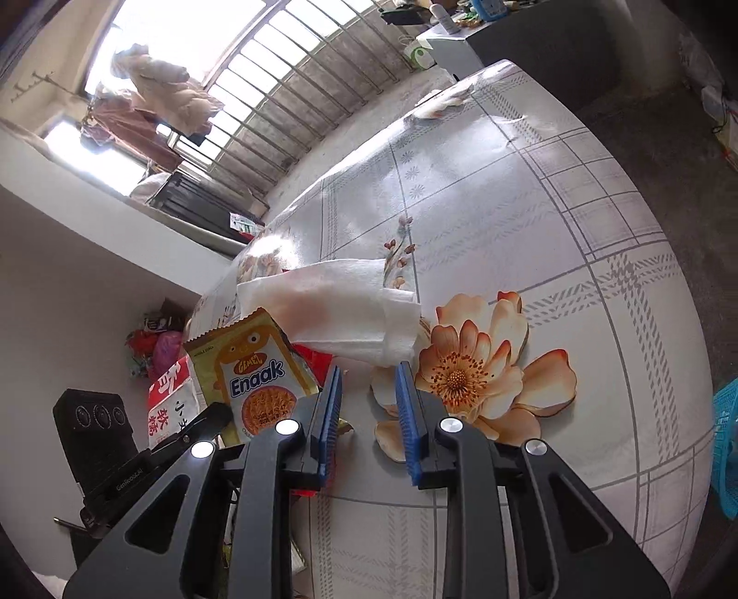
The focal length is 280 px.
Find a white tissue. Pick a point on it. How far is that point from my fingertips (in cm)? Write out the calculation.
Where the fingertips would meet: at (368, 381), depth: about 12.9 cm
White tissue: at (334, 306), depth: about 16.6 cm
Ahead = object depth - fingertip depth = 16.6 - 12.9 = 3.7 cm
Right of the fingertips: about -1.9 cm
Down from the fingertips: about -3.5 cm
Distance = sqrt(ahead^2 + right^2 + down^2) = sqrt(3.7^2 + (-1.9)^2 + (-3.5)^2) = 5.4 cm
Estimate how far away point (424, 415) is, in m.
0.087
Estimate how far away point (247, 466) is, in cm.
6.4
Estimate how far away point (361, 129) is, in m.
1.529
